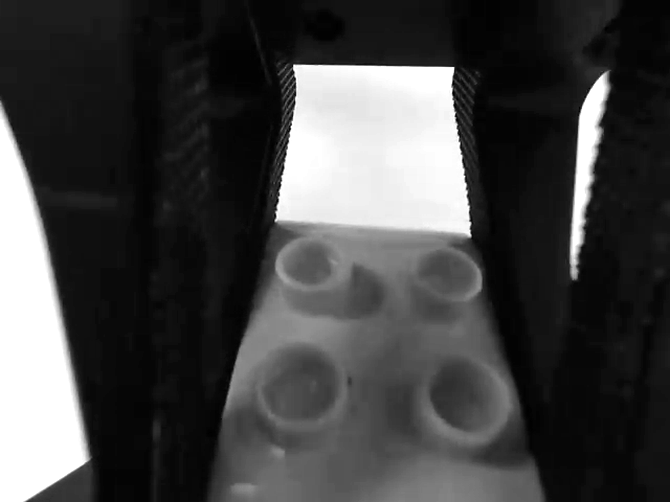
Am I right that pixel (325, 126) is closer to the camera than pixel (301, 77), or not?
yes

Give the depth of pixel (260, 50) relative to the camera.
6.3 cm

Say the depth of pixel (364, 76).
23.3 cm

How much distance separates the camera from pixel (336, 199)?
16.4 cm

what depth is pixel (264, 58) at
6.6 cm

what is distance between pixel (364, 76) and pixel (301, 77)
3.6 cm

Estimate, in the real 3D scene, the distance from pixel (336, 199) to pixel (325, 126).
5.2 cm

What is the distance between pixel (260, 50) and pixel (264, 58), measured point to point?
0.2 cm

